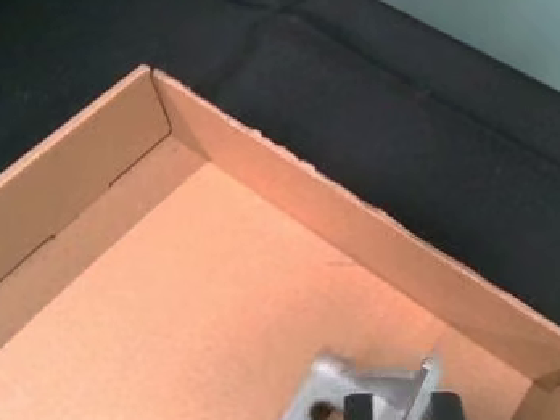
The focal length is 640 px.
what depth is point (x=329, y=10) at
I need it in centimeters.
31.9
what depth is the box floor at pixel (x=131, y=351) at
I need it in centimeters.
23.6
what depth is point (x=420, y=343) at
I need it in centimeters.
23.2
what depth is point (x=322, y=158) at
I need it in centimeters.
27.7
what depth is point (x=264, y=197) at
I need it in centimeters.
26.5
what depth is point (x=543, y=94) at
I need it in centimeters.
28.5
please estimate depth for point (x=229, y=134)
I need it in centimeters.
24.7
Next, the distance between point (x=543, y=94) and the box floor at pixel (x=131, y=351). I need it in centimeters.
21.1
